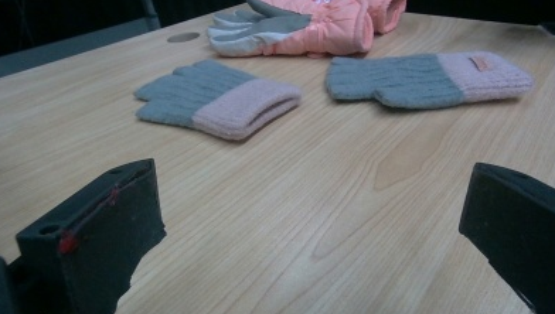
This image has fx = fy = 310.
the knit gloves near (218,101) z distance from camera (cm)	25.7
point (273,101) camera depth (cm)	24.3
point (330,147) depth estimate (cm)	21.5
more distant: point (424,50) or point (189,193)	point (424,50)
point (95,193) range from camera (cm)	7.1
